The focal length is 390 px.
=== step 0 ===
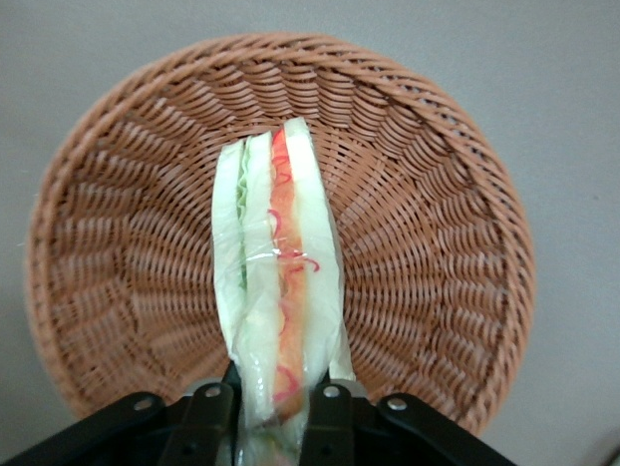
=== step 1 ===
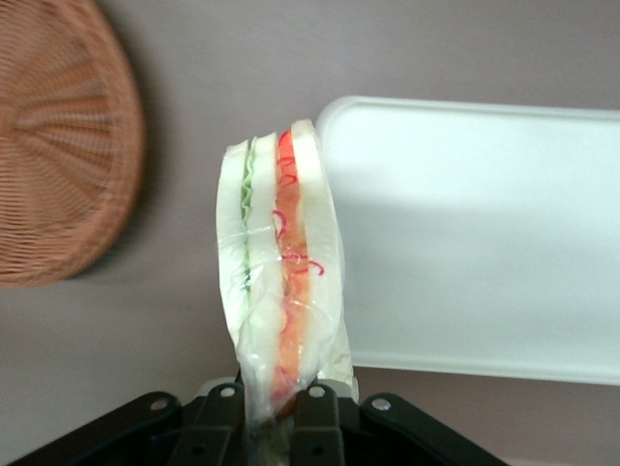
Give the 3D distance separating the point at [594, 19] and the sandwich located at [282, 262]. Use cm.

About 35.2 cm

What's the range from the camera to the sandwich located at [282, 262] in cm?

About 14.1 cm

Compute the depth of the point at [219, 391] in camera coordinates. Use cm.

About 11.7 cm

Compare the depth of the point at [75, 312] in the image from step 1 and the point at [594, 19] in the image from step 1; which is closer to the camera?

The point at [594, 19] in the image from step 1

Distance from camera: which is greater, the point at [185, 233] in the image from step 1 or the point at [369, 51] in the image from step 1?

The point at [185, 233] in the image from step 1

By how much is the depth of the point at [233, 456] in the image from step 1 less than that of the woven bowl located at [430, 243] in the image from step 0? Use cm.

16.2 cm

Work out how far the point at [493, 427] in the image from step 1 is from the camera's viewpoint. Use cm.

About 42.9 cm

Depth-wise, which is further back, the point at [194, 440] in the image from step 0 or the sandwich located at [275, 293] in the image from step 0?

The sandwich located at [275, 293] in the image from step 0

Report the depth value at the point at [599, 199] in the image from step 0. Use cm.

About 26.1 cm

